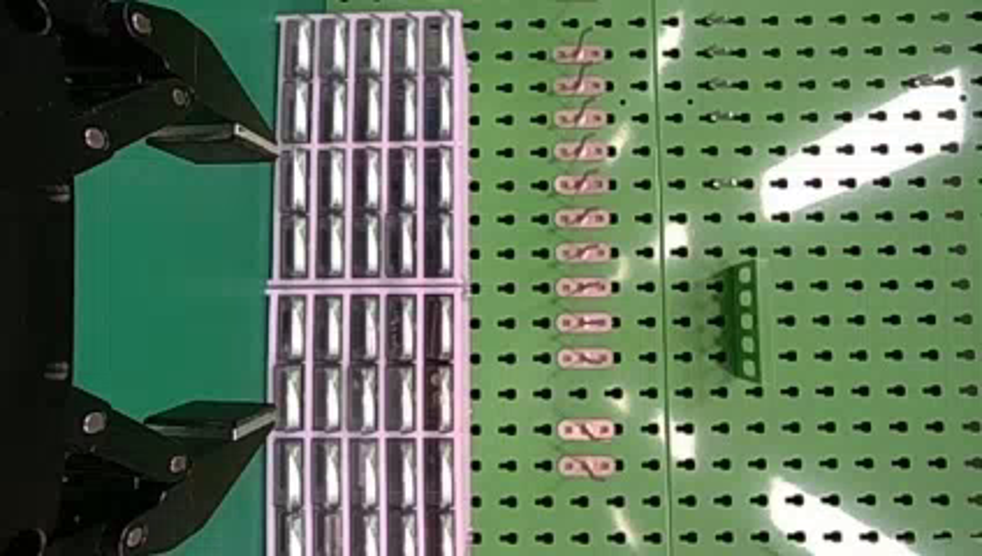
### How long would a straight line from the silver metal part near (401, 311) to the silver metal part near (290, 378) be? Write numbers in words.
Fifteen centimetres

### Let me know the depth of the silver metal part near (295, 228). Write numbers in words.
Fifty-eight centimetres

